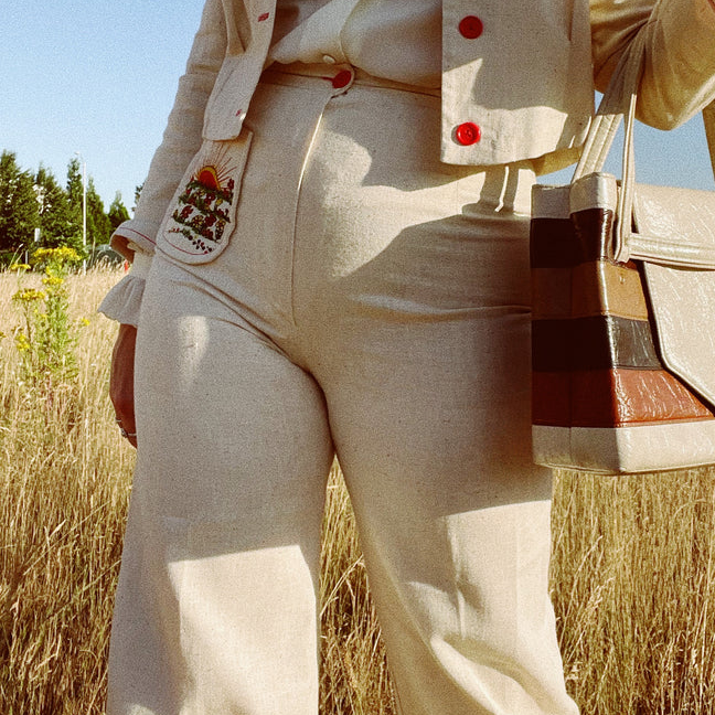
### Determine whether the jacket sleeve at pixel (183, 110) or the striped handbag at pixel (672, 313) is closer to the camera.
the striped handbag

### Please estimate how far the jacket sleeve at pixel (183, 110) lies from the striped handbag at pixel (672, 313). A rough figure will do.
64 cm

